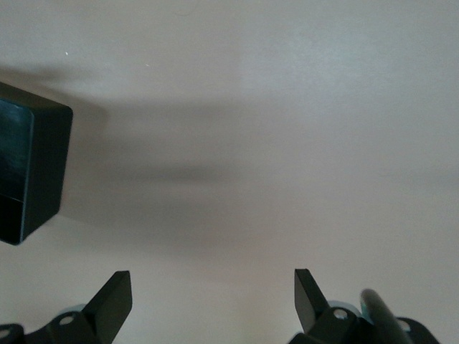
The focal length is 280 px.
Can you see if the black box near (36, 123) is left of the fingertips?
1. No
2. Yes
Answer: 2
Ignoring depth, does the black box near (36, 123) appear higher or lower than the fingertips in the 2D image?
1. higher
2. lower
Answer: 1
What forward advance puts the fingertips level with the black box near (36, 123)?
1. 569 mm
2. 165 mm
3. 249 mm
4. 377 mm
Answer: 3
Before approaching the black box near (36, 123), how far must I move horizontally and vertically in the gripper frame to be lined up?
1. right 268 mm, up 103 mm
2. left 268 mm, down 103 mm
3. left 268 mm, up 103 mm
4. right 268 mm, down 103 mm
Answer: 3
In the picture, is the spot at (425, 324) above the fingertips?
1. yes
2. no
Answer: 2
